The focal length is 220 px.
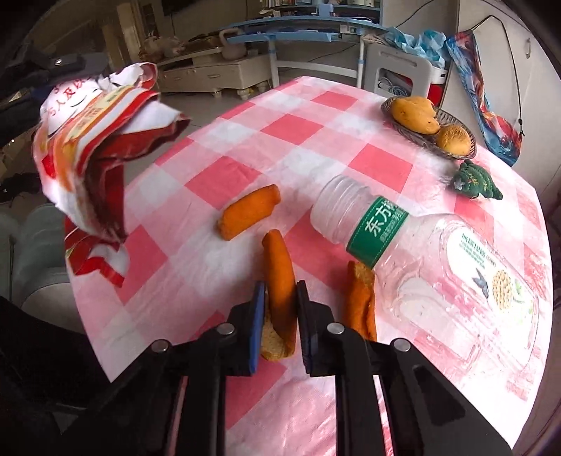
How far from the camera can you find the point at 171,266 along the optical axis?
146mm

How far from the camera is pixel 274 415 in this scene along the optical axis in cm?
9.0

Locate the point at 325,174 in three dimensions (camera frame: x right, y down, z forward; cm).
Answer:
(4.0, -5.5, 18.7)

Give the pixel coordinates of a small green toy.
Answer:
(475, 181)

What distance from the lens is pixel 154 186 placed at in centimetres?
19.6

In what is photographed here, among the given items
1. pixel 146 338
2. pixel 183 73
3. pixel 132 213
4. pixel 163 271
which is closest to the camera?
pixel 146 338

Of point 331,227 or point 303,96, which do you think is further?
point 303,96

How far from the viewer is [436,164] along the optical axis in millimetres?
191

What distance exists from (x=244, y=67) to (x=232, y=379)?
1539 mm

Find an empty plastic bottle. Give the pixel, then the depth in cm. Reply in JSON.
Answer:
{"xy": [421, 253], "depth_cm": 8.8}

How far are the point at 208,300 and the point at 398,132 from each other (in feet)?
0.916

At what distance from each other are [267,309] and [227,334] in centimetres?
3.8

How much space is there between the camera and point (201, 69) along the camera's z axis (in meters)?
1.210

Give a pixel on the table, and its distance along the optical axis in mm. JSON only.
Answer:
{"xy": [298, 126], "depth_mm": 235}

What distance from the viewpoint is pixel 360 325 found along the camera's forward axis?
10.4cm

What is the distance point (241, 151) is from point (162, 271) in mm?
143

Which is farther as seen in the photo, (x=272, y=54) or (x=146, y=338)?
(x=272, y=54)

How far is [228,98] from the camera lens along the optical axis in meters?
1.366

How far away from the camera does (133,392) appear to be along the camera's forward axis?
4.2 cm

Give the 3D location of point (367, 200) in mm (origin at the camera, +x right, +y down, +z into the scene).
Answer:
(46, -19, 108)
